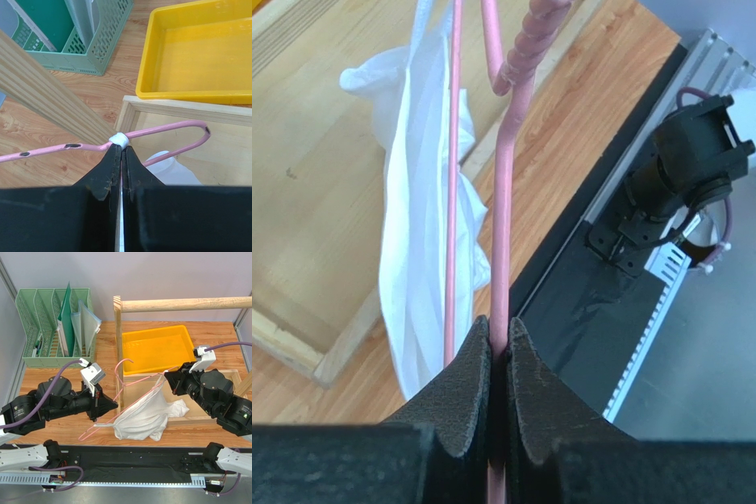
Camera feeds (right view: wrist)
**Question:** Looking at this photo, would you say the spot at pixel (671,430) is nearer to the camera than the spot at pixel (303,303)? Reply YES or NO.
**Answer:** NO.

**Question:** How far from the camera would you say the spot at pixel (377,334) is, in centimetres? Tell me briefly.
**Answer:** I'd say 45.3 cm.

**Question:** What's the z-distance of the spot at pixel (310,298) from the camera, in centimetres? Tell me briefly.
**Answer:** Roughly 43.8 cm.

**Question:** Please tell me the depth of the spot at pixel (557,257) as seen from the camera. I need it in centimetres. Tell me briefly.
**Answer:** Its depth is about 54.0 cm.

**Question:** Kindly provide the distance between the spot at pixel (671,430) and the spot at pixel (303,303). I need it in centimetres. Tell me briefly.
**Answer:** The distance is about 36.7 cm.

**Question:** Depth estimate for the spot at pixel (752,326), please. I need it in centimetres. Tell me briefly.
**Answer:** 58.9 cm.

